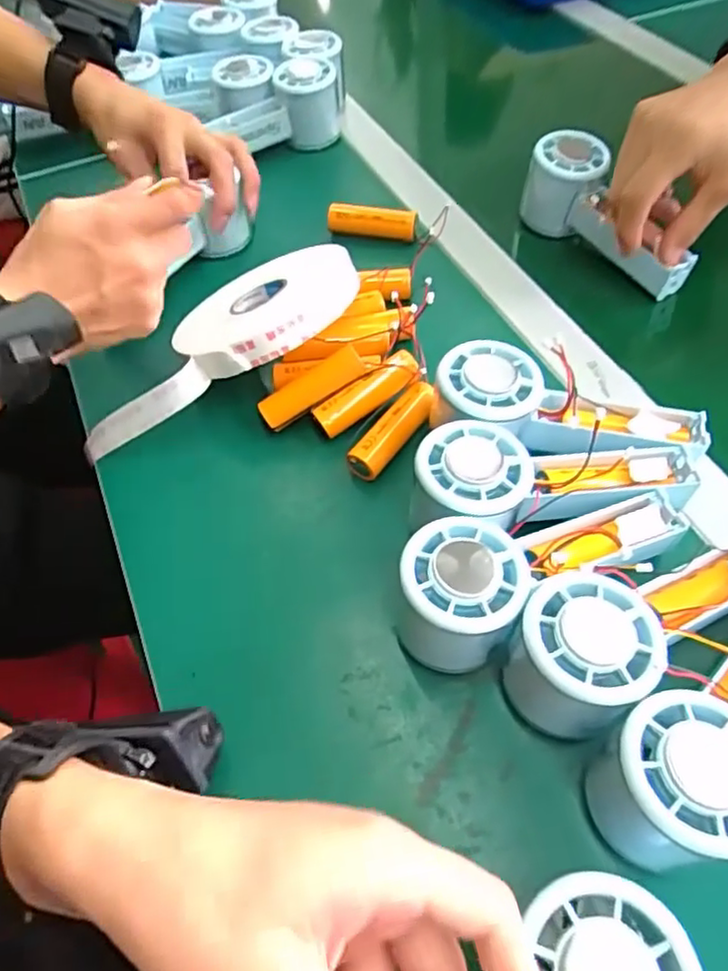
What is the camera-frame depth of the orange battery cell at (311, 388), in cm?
40.4
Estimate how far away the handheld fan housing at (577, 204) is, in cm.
48.5
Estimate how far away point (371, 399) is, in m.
0.390
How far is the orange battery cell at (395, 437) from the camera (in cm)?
39.4
